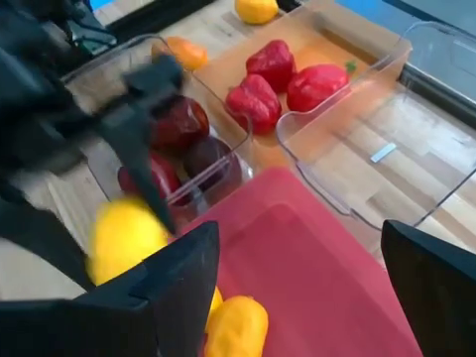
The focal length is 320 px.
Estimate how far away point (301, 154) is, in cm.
41.5
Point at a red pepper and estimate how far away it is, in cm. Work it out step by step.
Pixel: (320, 79)
Edges: (287, 104), (338, 66)
Span in pixels = √((338 − 287)² + (104 − 66)²) = 64 px
Actual span ≈ 8.2 cm
Depth = focal length × actual span / span in pixels = 320 × 8.2 / 64 = 41.0 cm
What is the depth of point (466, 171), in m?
0.40
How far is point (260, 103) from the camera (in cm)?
41.9
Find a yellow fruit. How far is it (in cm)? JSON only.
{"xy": [130, 234], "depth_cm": 18.6}
